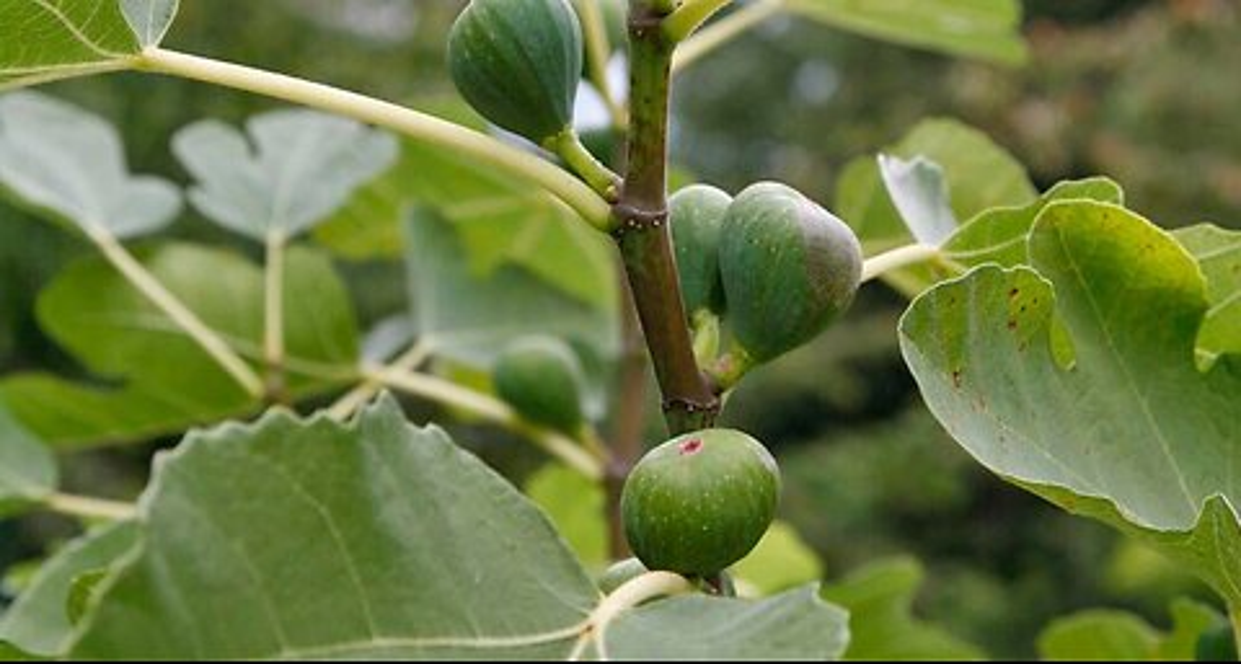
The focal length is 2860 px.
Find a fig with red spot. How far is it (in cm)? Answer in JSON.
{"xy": [699, 502], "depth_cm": 68.2}
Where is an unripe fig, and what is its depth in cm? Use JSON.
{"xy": [784, 269], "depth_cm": 71.0}
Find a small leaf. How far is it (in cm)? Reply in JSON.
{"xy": [280, 169], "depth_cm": 111.0}
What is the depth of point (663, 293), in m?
0.705
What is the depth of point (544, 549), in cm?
65.9
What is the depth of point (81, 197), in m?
1.088
